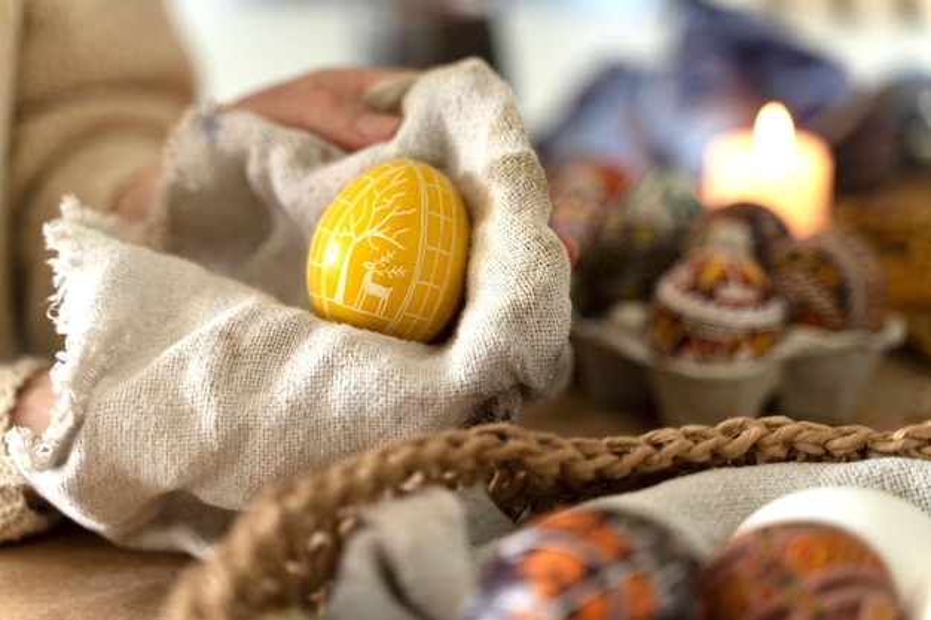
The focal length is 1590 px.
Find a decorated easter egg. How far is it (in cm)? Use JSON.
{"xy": [391, 252], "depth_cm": 52.8}
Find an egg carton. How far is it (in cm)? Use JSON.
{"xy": [730, 385], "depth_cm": 63.3}
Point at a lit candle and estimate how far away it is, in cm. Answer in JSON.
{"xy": [772, 171], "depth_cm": 78.2}
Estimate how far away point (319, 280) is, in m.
0.540
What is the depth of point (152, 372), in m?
0.510
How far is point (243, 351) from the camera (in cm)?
50.9
